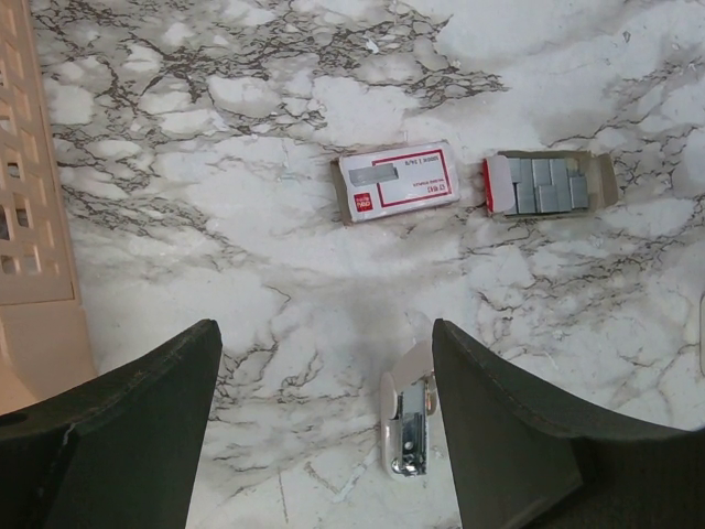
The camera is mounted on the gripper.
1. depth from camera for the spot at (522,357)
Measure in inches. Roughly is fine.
12 in.
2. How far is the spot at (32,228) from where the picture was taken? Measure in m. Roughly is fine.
0.21 m.
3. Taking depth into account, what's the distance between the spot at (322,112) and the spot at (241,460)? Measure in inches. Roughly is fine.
8 in.
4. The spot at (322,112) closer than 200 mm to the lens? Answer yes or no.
No.
